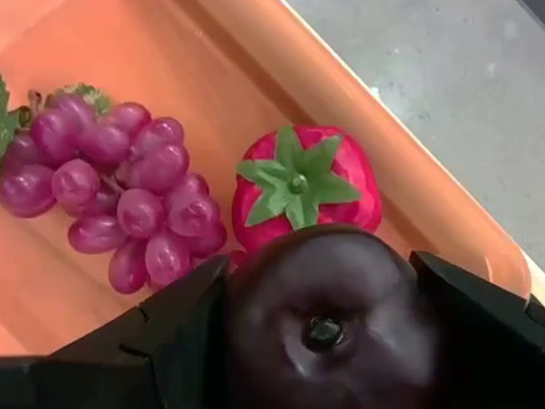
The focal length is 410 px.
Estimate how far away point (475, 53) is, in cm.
120.1
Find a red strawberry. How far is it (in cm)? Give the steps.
Pixel: (307, 185)
Opposite edges: (235, 195), (372, 172)
Size in the image = sqrt((372 - 235)**2 + (195 - 172)**2) = 139 px
Physical size ~ 5.5 cm
Distance from the camera = focal length * physical size / size in the image = 410 * 5.5 / 139 = 16.2 cm
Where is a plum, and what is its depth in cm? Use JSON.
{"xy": [335, 360], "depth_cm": 7.4}
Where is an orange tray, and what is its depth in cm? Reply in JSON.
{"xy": [206, 52], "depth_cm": 20.9}
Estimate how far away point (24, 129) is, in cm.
15.5
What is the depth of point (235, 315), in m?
0.081
